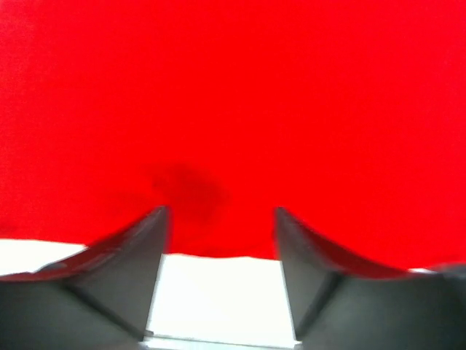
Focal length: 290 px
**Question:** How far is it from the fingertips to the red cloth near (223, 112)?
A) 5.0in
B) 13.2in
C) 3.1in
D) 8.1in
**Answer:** C) 3.1in

